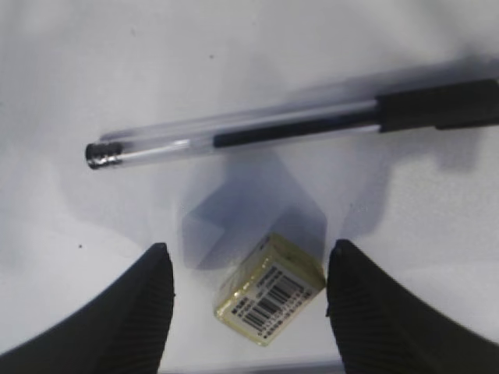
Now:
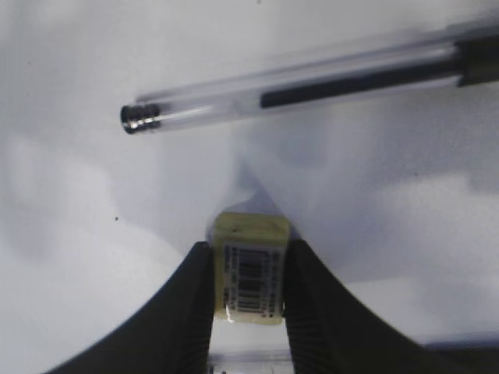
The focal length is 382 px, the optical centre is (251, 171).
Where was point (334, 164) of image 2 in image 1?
[280, 197]
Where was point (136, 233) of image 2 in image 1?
[97, 261]
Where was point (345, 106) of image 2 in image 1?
[287, 147]
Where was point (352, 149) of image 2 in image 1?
[295, 183]
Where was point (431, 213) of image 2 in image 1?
[365, 239]
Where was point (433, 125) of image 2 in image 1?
[362, 164]
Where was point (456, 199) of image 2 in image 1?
[385, 227]
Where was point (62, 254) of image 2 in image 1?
[25, 282]
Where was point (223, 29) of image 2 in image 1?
[180, 79]
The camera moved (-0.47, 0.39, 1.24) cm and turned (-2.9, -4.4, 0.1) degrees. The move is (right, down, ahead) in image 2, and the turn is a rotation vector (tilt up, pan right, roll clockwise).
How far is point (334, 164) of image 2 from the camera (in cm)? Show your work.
Same point in image 1: (280, 197)
Lens distortion: small
Corrected for the turn = (280, 197) rotated by (2.9, 4.4, -0.1) degrees = (310, 178)
Disparity in x = 310 - 334 = -24 px
Pixels from centre = 310 - 251 = 59 px
Depth = (focal length * move right - pixels from centre * move ahead) / disparity = (382 * (-0.47) - 59 * 1.24) / (-24) = (-179.54 - 73.16) / (-24) = -252.7 / (-24) = 10.5 cm
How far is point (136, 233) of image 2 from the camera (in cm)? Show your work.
Same point in image 1: (97, 261)
Lens distortion: small
Corrected for the turn = (97, 261) rotated by (2.9, 4.4, -0.1) degrees = (132, 239)
Disparity in y = 239 - 233 = 6 px, too small to triangulate
Estimated depth: about 12.5 cm
